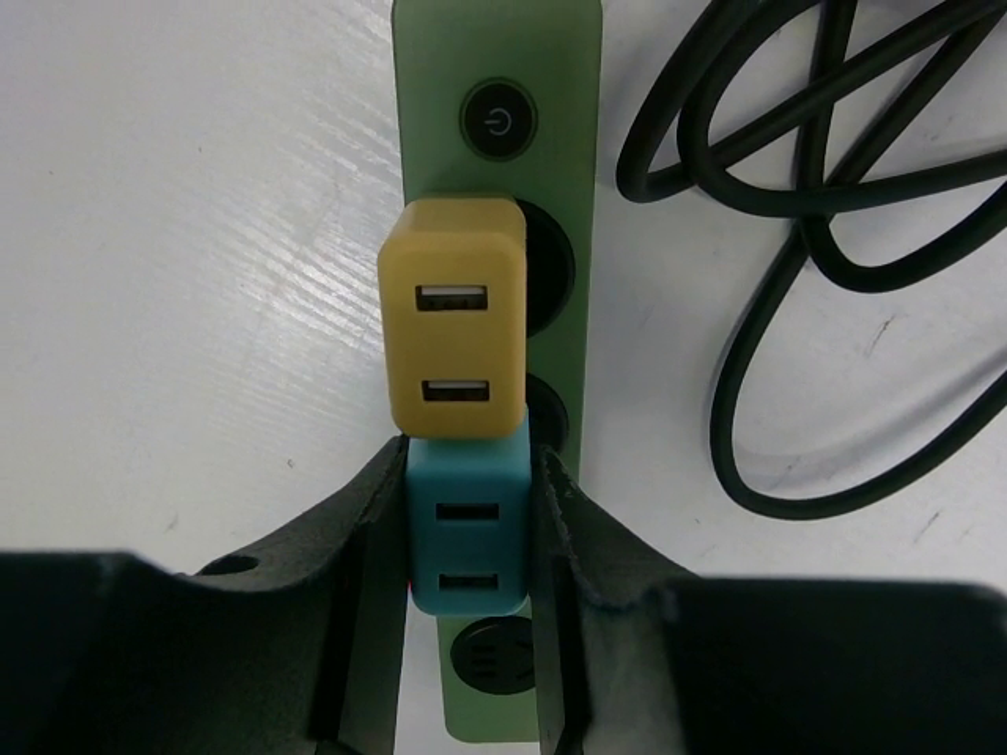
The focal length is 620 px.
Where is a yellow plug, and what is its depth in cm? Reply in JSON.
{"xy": [452, 268], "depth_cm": 10.4}
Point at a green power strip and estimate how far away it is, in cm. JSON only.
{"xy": [497, 77], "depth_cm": 13.4}
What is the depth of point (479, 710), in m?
0.222
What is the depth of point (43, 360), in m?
0.191
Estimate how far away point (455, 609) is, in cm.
13.2
